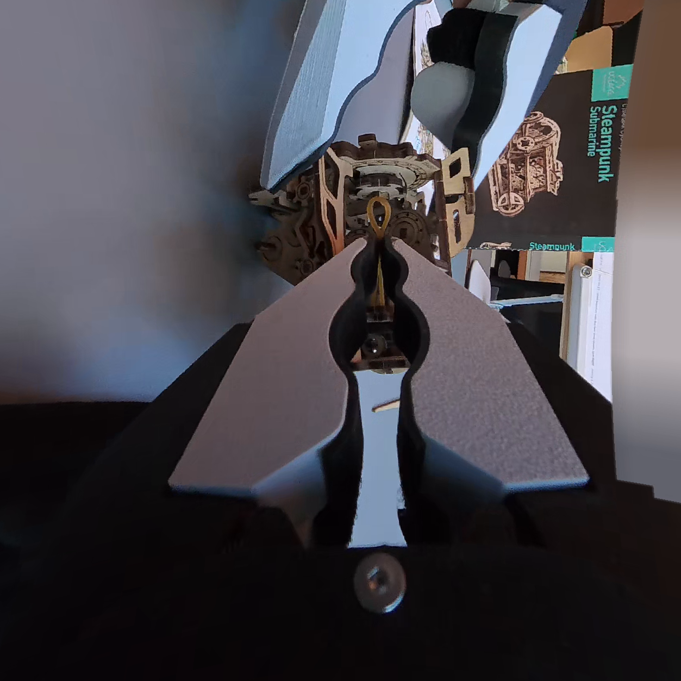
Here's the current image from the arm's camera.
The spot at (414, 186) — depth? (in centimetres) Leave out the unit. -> 15.8
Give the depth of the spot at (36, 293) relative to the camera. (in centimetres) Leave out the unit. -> 11.9
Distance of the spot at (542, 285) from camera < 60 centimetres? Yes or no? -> No.
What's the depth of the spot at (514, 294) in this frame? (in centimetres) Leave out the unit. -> 143.9
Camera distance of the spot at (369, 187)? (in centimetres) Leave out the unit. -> 15.3
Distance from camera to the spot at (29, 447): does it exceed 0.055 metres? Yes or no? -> Yes.
